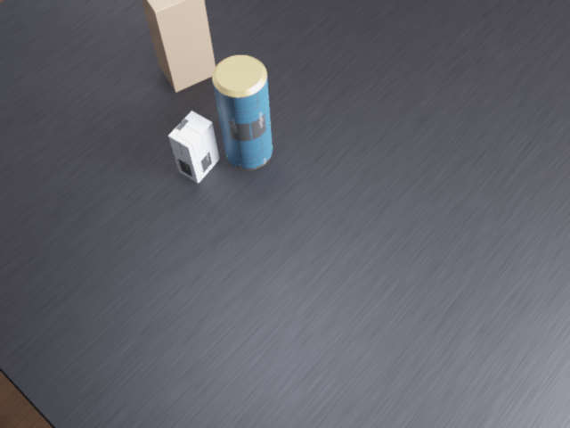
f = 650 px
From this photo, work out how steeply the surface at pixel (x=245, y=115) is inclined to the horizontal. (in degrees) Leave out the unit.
90
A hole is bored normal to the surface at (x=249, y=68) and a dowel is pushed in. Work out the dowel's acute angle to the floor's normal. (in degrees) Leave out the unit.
0
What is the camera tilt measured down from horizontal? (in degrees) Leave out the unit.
61
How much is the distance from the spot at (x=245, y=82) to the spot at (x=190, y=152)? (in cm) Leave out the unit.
10.1
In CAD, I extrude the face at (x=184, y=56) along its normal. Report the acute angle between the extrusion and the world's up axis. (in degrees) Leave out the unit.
90
